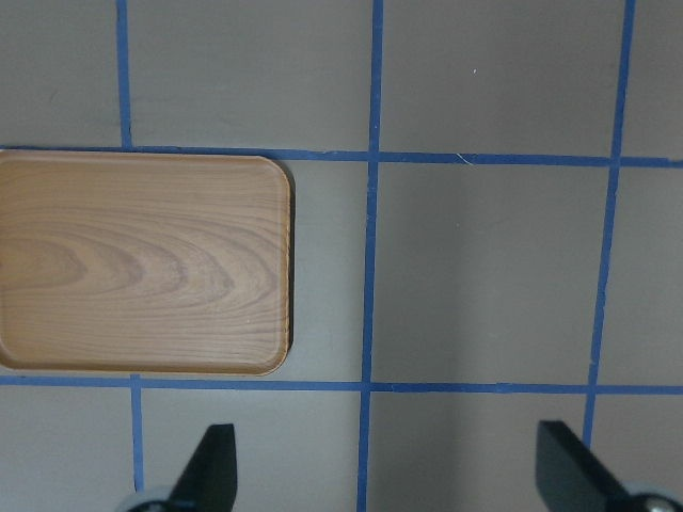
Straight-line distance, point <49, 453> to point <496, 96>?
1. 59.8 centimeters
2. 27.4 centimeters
1. 59.8 centimeters

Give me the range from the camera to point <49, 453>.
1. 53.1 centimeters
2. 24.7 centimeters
1. 53.1 centimeters

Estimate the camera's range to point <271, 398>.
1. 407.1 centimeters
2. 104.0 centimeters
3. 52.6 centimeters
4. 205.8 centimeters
3. 52.6 centimeters

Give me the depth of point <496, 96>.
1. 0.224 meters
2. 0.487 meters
2. 0.487 meters

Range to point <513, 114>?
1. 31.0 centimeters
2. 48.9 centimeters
2. 48.9 centimeters

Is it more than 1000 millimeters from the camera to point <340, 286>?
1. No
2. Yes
1. No

